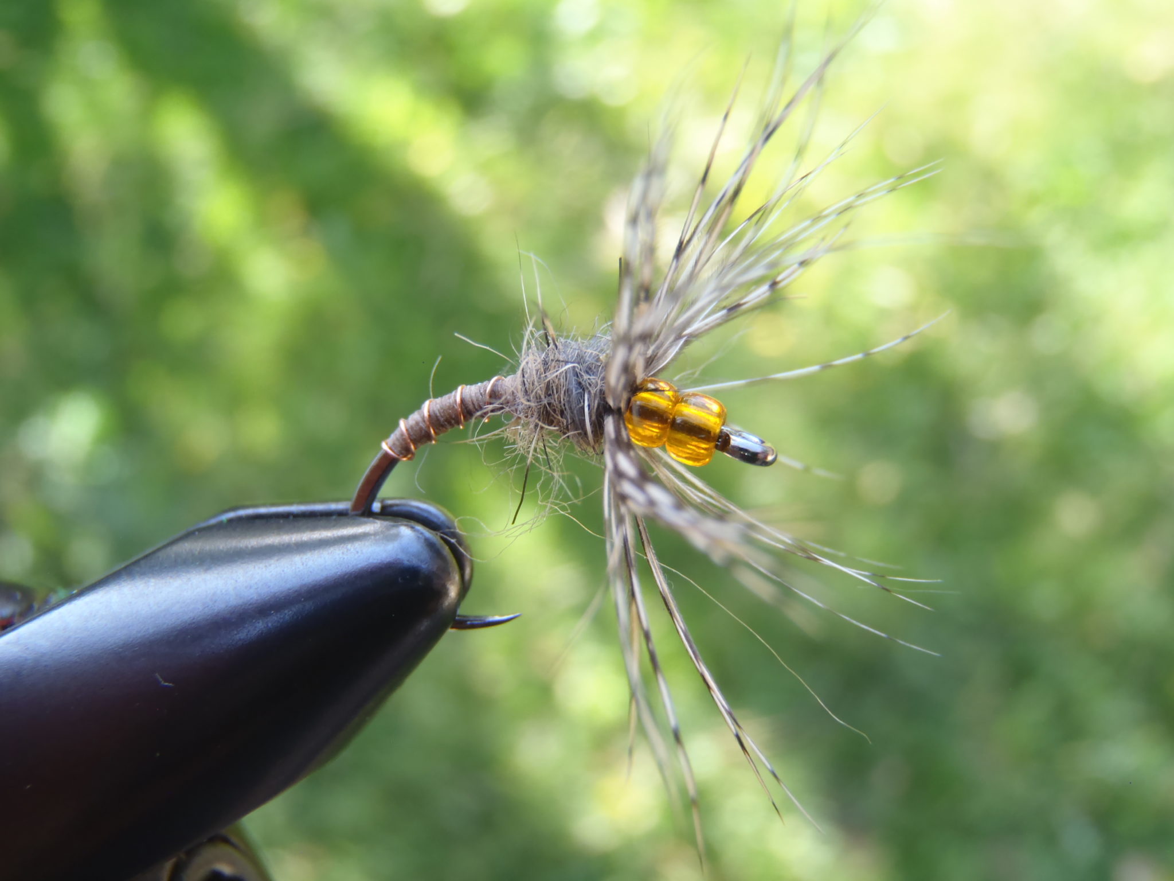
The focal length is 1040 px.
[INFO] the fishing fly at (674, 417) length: 2 centimeters
